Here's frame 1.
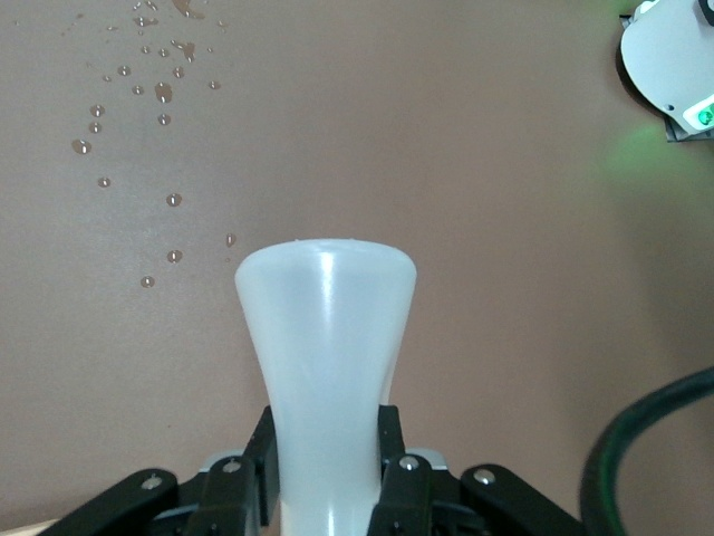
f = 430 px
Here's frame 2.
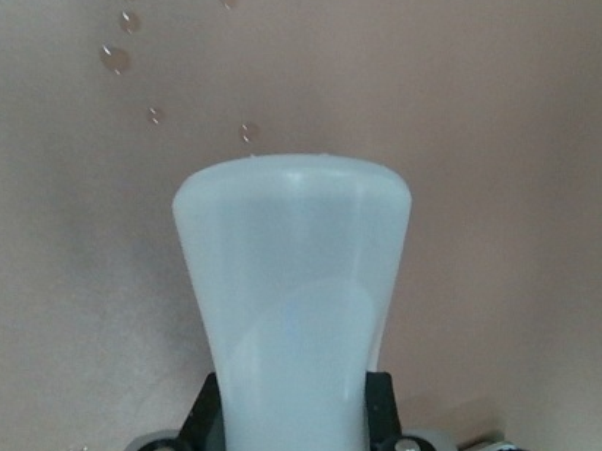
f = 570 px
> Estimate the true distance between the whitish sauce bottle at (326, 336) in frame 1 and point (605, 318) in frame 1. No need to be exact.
The whitish sauce bottle at (326, 336) in frame 1 and point (605, 318) in frame 1 sit about 388 millimetres from each other.
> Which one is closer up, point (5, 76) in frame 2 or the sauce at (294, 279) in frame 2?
Depth-wise, of point (5, 76) in frame 2 and the sauce at (294, 279) in frame 2, the nearer is the sauce at (294, 279) in frame 2.
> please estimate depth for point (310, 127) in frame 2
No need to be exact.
Relative to the camera, point (310, 127) in frame 2 sits at a depth of 328 millimetres.
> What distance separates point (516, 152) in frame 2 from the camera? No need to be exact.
The camera sees point (516, 152) in frame 2 at a depth of 390 millimetres.
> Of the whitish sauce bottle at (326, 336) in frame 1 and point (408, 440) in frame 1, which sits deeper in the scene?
Seen from the camera, of the whitish sauce bottle at (326, 336) in frame 1 and point (408, 440) in frame 1 the further one is point (408, 440) in frame 1.
